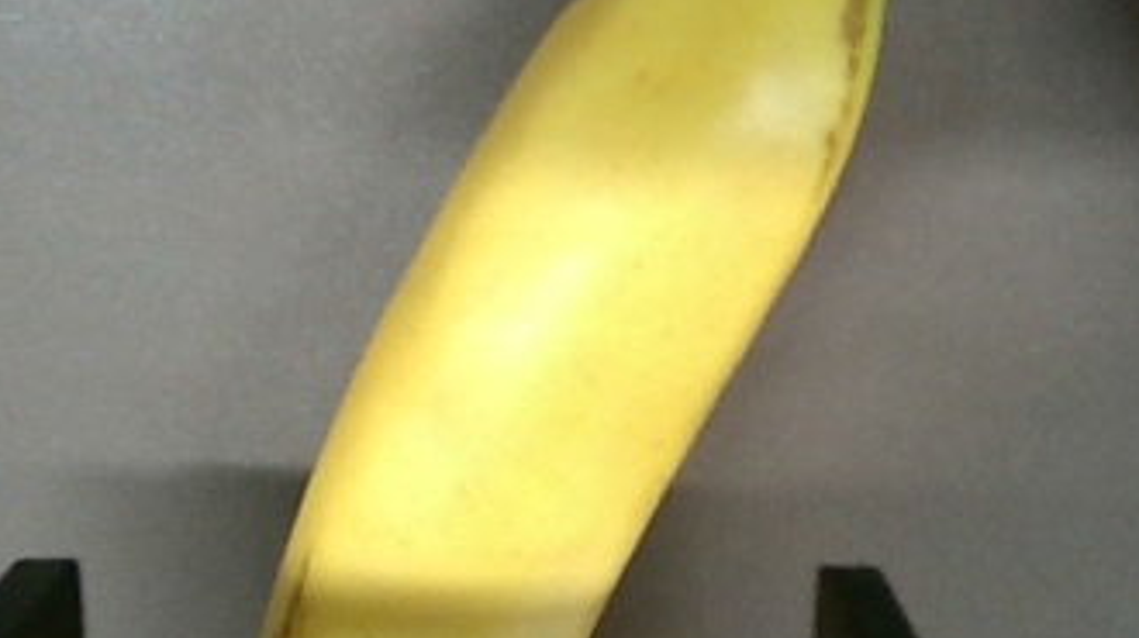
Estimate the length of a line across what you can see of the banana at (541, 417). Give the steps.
Real size ≈ 3.4 cm
Endpoints: (366, 354), (674, 466)
Size in pixels = √((674 − 366)² + (466 − 354)²) = 328 px
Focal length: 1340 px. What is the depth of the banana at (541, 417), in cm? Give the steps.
Distance from the camera = focal length × real size ÷ size in pixels = 1340 × 3.4 ÷ 328 = 13.9 cm
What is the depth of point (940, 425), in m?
0.17
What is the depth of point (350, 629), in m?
0.14
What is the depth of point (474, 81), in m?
0.17
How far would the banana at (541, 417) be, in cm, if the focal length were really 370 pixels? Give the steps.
Distance from the camera = focal length × real size ÷ size in pixels = 370 × 3.4 ÷ 328 = 3.8 cm
